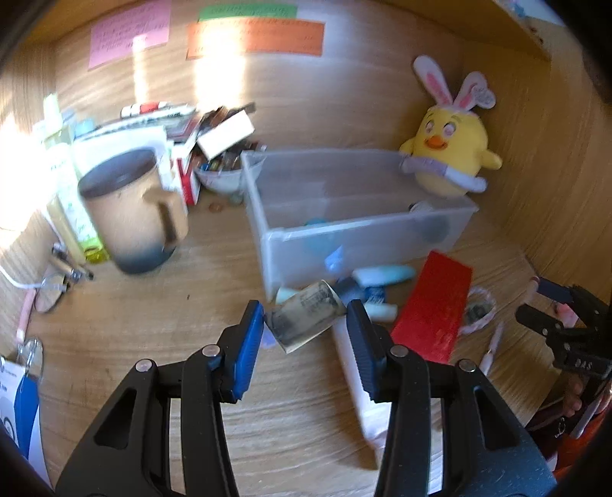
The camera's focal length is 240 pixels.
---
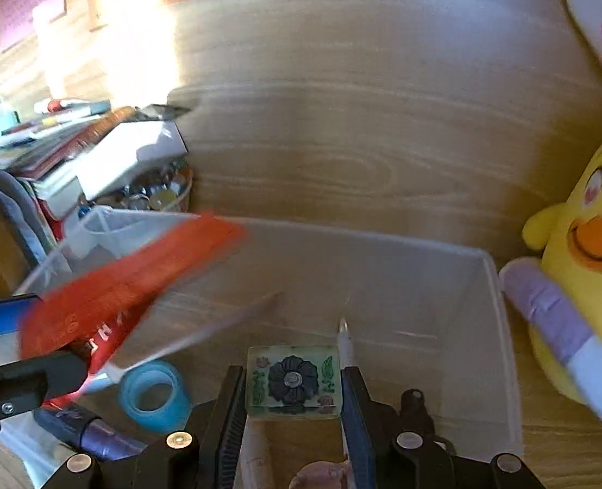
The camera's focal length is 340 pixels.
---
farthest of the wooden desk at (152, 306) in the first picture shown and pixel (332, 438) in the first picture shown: wooden desk at (152, 306) in the first picture shown
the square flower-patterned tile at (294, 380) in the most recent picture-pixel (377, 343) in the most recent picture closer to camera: square flower-patterned tile at (294, 380) in the most recent picture
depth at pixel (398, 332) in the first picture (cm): 16
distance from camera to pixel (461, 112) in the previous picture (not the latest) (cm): 29
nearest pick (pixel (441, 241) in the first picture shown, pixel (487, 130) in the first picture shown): pixel (441, 241) in the first picture shown
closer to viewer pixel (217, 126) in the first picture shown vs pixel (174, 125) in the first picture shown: pixel (174, 125) in the first picture shown
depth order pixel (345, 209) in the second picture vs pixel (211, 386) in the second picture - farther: pixel (345, 209) in the second picture
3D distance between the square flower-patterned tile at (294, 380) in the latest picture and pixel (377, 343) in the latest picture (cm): 11
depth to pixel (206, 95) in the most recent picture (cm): 26
